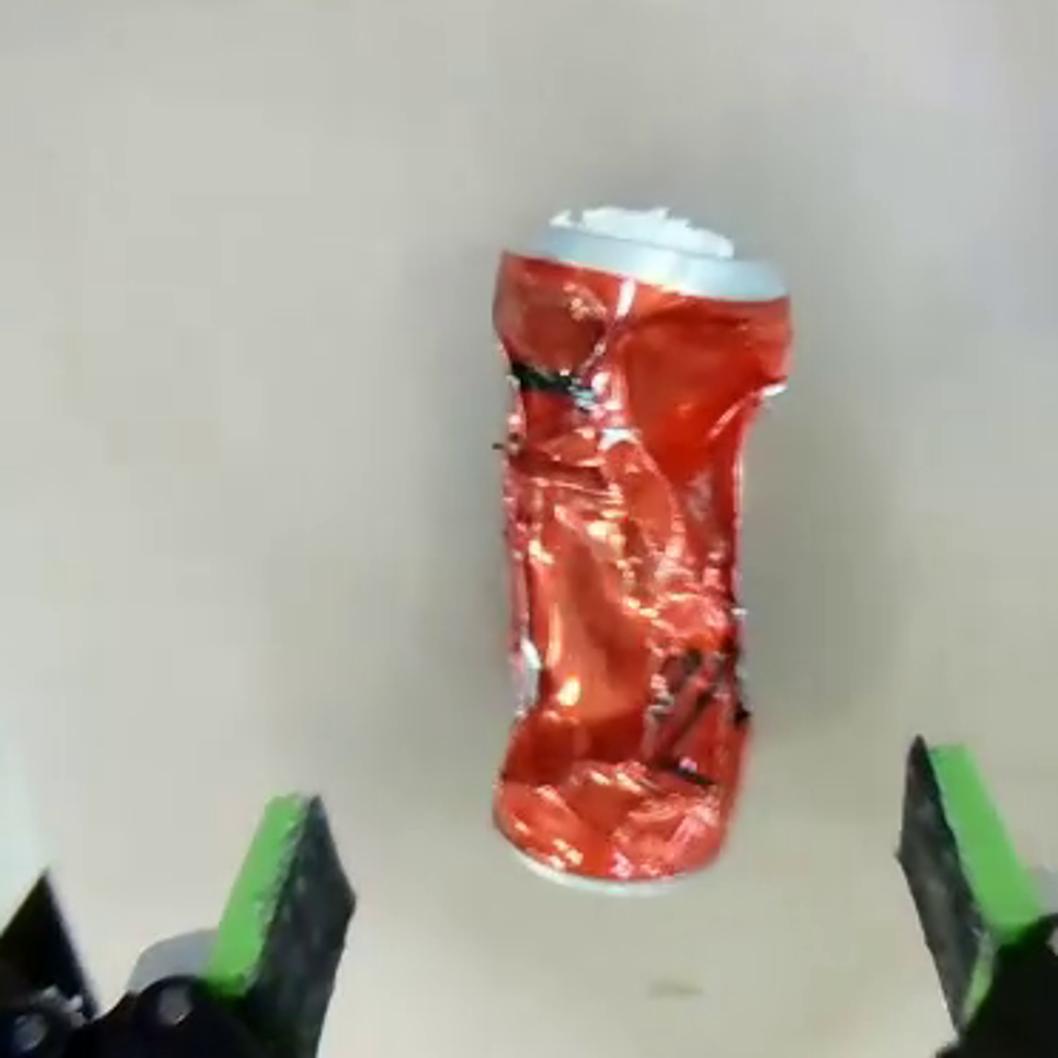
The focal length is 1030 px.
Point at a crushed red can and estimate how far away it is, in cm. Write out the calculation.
Pixel: (638, 575)
Endpoints: (642, 214), (642, 883)
Span in pixels = 883 - 214 = 669 px
True span ~ 12.5 cm
Depth = focal length * true span / span in pixels = 1030 * 12.5 / 669 = 19.2 cm
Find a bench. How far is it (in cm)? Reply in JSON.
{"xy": [160, 544], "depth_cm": 24.0}
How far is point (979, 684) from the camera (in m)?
0.225
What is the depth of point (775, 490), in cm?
21.8
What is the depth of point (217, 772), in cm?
25.7
